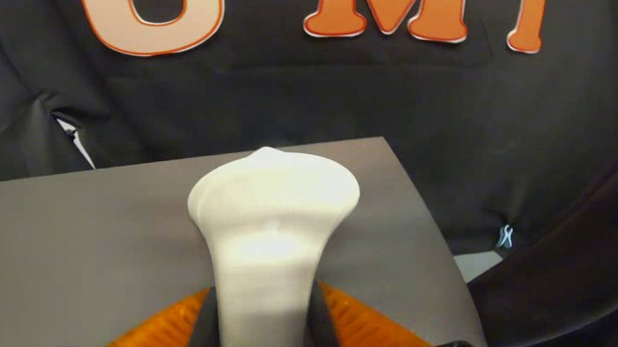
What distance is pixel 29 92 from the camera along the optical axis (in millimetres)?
509

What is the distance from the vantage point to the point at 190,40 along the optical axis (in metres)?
0.513

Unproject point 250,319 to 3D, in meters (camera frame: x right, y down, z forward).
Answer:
(-0.026, 0.084, 0.130)

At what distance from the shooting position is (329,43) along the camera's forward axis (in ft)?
1.748

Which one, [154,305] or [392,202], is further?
[392,202]

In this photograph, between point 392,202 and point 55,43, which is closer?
point 392,202

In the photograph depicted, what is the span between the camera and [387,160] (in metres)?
0.289

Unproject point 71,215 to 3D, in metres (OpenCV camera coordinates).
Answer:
(-0.220, 0.046, 0.211)

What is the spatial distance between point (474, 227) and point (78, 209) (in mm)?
1158

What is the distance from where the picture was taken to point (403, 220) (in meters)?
0.229

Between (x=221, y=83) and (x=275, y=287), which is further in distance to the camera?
(x=221, y=83)

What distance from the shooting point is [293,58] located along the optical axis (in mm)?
561

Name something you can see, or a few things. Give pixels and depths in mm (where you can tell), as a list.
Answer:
- grey sheet (56, 260): 172 mm
- black cloth wall (310, 97): 635 mm
- white garment steamer (265, 269)

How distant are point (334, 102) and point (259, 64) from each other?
0.617 feet

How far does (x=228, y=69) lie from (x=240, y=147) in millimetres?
248

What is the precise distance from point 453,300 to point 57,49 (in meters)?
0.887

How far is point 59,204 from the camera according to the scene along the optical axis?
8.65 inches

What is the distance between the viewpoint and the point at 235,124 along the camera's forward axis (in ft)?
2.272
